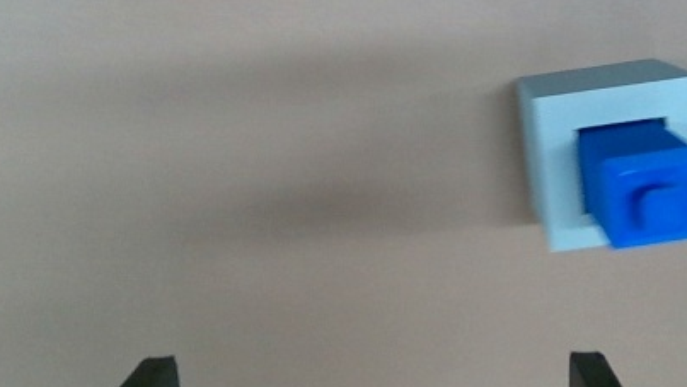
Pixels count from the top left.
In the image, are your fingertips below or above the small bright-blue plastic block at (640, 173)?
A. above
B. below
B
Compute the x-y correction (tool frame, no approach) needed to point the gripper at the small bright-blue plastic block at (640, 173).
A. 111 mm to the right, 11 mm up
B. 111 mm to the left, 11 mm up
A
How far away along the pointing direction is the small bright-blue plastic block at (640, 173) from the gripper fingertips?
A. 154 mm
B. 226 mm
A
